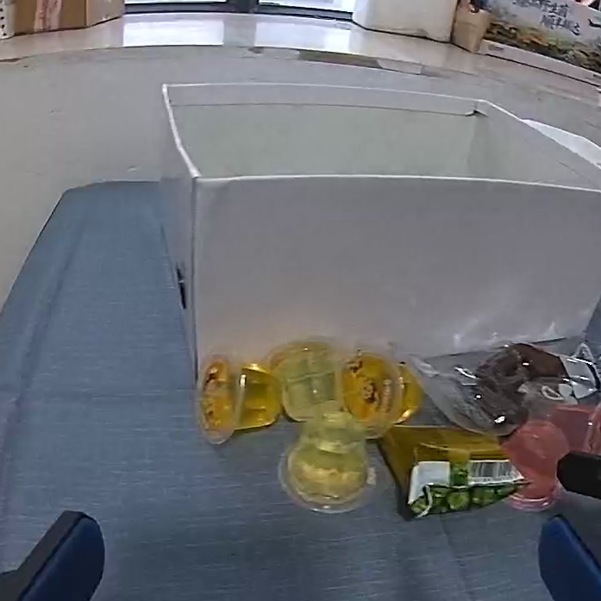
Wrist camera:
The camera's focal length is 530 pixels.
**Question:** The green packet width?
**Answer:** 53 mm

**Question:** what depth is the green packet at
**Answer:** 231 mm

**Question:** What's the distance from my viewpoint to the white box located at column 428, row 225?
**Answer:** 255 mm

